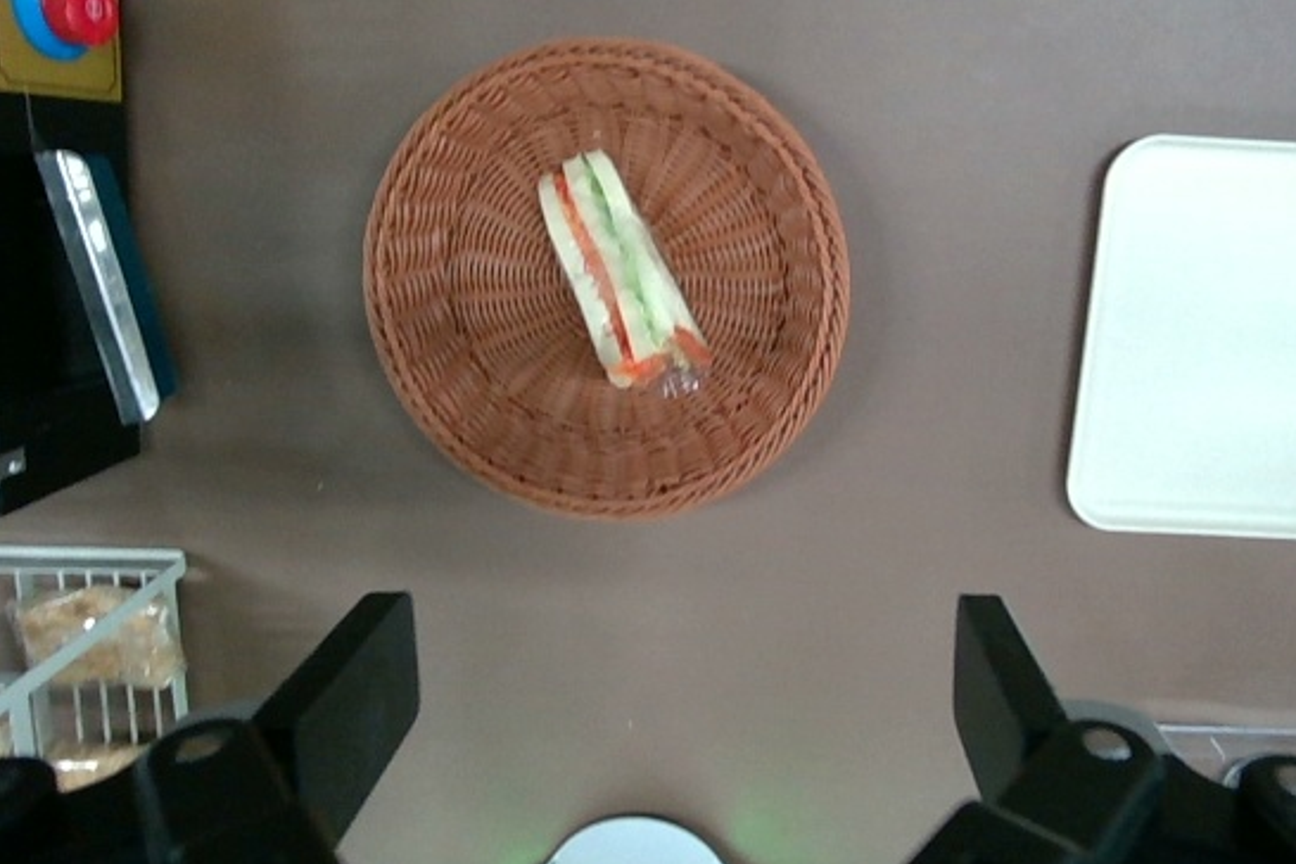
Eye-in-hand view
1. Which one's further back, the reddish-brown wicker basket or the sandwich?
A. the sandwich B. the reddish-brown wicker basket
B
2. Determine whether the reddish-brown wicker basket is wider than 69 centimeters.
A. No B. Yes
A
